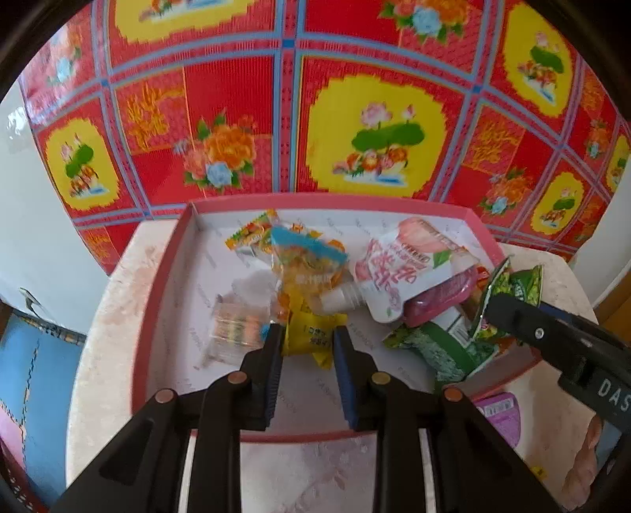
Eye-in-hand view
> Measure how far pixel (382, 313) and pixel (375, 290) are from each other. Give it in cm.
1.5 centimeters
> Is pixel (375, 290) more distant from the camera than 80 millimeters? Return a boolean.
true
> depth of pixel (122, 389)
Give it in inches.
4.3 inches
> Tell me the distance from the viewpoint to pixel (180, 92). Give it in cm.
12.2 centimeters
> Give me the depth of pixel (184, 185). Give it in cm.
18.8 centimeters
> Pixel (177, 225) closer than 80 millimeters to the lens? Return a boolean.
false
